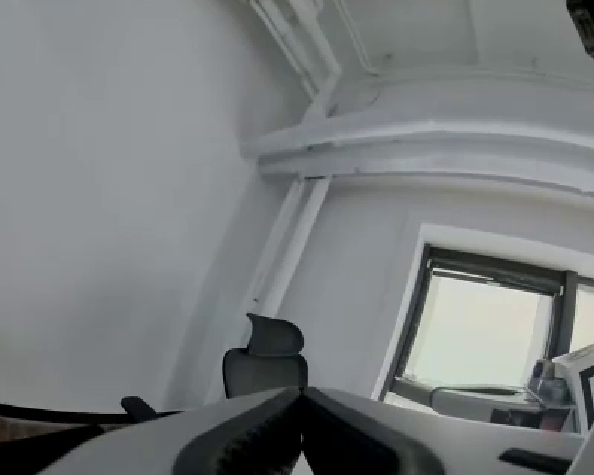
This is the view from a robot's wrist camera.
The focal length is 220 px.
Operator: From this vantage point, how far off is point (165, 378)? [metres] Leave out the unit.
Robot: 1.21
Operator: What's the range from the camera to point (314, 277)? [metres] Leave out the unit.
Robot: 1.41
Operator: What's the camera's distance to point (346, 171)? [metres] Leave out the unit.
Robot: 1.33
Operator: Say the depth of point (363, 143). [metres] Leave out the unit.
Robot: 1.24
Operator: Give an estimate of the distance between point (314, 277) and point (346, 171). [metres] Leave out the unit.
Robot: 0.68
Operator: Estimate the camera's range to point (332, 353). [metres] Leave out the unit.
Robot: 1.12
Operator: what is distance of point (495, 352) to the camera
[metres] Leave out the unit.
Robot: 0.93
